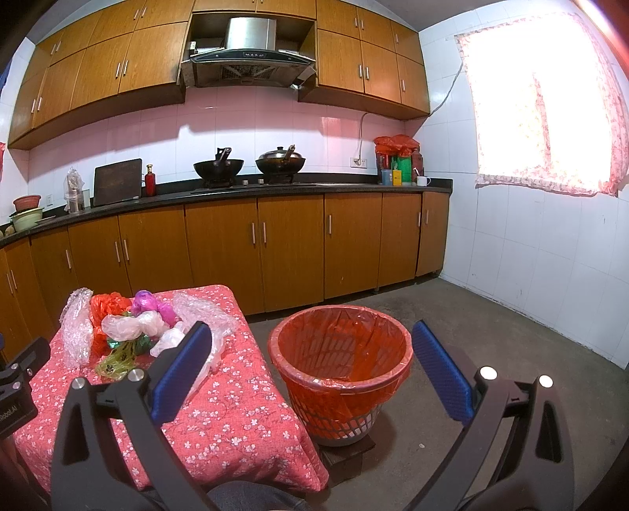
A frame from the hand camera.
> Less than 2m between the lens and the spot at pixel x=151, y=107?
yep
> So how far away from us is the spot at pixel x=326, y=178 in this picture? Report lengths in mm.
1892mm
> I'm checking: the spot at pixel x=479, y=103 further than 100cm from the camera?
yep
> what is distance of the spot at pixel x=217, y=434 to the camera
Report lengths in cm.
22.6cm
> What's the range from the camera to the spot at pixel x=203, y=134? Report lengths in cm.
143.6cm
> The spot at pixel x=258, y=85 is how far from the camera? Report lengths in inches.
57.8in
